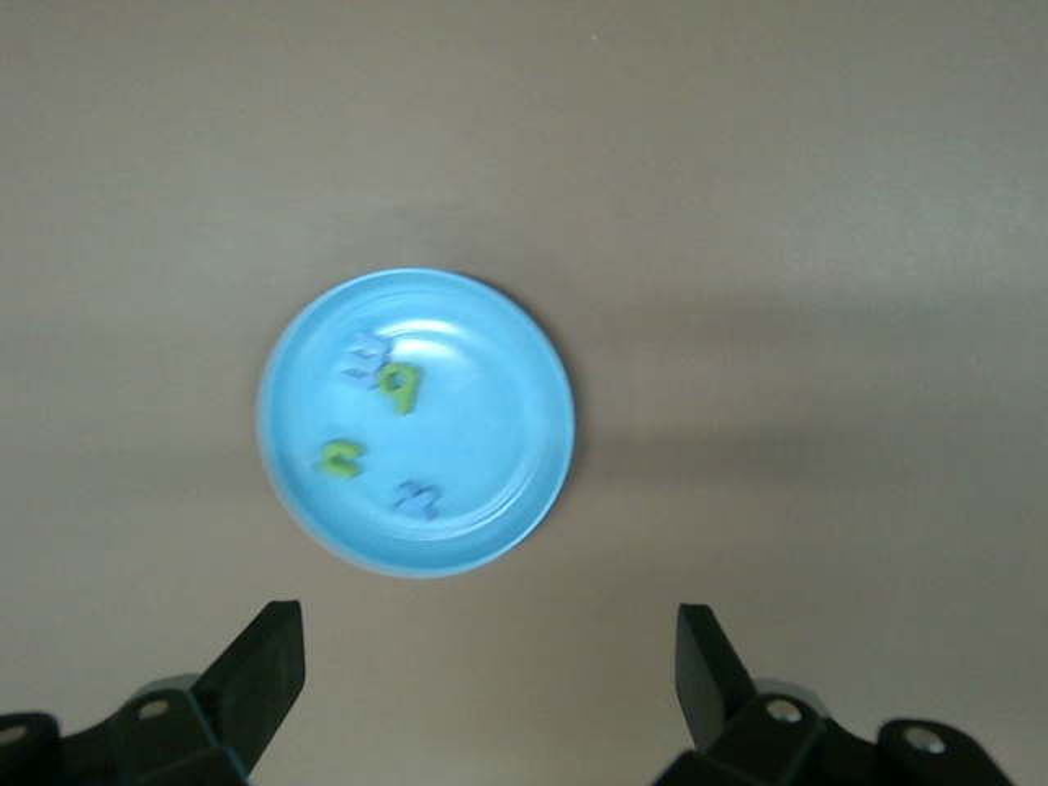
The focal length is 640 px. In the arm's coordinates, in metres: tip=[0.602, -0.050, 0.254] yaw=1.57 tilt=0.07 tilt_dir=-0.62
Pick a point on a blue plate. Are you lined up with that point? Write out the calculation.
Blue plate: pixel (416, 416)
Going straight down, the gripper lands at: (530, 436)
Offset right in the image ≈ -0.076 m
Offset up in the image ≈ 0.014 m
Image right, in the arm's axes = (cos(yaw), sin(yaw)) = (cos(1.57), sin(1.57)) = (0.001, 1.000)
Image up, in the arm's axes = (-sin(yaw), cos(yaw)) = (-1.000, 0.001)
Move = offset right · image right + offset up · image up = -0.076 · (0.001, 1.000) + 0.014 · (-1.000, 0.001) = (-0.014, -0.076) m
Target = tip + move = (0.602, -0.050) + (-0.014, -0.076) = (0.588, -0.126) m
Length of the move = √((-0.014)² + (-0.076)²) = 0.077 m
Lined up (within 0.02 m)? 0.077 ≥ 0.02, so no
